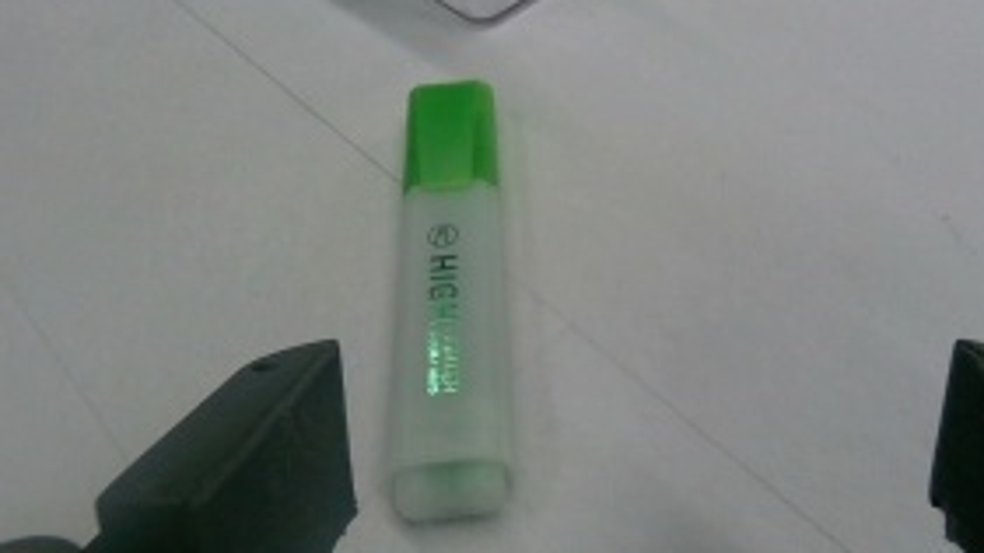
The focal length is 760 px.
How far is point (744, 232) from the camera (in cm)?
19.2
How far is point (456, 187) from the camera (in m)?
0.19
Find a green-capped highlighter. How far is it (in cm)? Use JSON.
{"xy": [453, 390], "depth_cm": 15.5}
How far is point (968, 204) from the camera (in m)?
0.19
